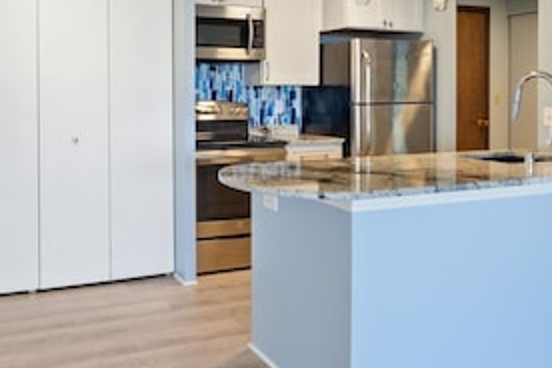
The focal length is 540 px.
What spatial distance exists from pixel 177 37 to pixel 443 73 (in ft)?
7.45

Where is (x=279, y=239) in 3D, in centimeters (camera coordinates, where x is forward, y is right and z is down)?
(241, -1, 22)

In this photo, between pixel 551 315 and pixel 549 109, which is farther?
pixel 549 109

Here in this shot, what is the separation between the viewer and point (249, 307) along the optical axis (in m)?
3.23

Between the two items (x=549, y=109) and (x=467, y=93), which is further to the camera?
(x=467, y=93)

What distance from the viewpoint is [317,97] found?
4.56m

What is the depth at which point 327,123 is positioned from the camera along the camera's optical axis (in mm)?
4460

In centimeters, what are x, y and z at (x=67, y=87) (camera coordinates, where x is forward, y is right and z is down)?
(315, -132, -61)

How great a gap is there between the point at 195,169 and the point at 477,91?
3281 mm

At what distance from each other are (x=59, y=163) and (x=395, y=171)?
6.56ft

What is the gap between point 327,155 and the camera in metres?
4.19

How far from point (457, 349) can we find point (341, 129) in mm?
2275

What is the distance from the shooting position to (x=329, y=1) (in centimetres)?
425

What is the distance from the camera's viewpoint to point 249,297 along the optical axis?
3390mm

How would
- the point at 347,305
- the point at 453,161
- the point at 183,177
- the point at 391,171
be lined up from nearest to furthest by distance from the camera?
1. the point at 347,305
2. the point at 391,171
3. the point at 453,161
4. the point at 183,177

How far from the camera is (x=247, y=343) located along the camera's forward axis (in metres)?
2.80

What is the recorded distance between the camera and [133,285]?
139 inches

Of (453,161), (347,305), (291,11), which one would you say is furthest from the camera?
(291,11)

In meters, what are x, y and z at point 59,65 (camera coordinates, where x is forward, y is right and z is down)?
(3.10, -1.36, -0.74)

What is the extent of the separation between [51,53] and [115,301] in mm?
1567

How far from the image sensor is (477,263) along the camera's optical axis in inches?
90.4

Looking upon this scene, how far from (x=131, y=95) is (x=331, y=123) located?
1.73m

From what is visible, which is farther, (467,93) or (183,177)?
(467,93)
